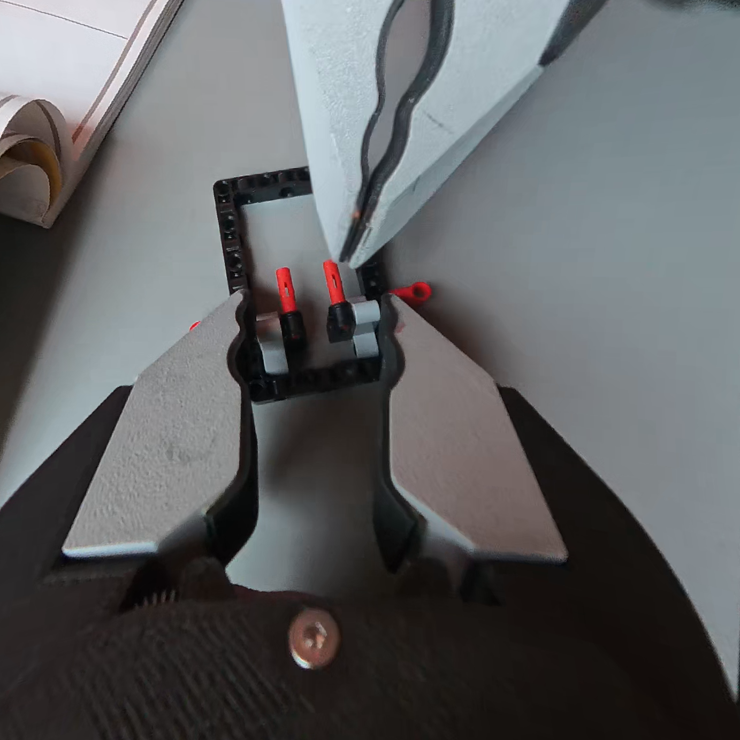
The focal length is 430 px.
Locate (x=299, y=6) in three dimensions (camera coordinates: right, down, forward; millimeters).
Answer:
(-15, -78, 84)

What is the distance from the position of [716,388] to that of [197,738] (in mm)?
196

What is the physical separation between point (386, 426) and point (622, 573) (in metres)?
0.041

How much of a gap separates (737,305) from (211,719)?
0.715 ft

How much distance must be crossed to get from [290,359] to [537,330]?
0.093m

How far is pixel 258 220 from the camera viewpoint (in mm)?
163

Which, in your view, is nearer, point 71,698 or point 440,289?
point 71,698

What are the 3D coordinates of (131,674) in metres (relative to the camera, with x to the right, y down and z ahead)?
(-0.026, 0.033, 0.047)

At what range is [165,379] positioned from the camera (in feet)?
0.296

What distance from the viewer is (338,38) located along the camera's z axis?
0.088 metres

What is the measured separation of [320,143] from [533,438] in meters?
0.082

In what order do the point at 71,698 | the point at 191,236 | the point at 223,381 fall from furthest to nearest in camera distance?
the point at 191,236
the point at 223,381
the point at 71,698

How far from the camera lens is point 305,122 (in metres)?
0.101

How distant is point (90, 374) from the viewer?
14.2 centimetres

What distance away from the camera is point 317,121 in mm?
99

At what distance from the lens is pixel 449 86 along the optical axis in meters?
0.094

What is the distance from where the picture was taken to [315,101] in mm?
96

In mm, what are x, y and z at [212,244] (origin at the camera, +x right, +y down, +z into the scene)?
(-62, -50, 158)

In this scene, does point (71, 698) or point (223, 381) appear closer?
point (71, 698)

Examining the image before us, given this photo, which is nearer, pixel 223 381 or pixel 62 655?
pixel 62 655

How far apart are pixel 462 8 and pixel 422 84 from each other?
1.5cm

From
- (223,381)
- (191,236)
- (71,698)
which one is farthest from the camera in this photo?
(191,236)

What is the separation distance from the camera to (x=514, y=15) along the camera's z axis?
88mm
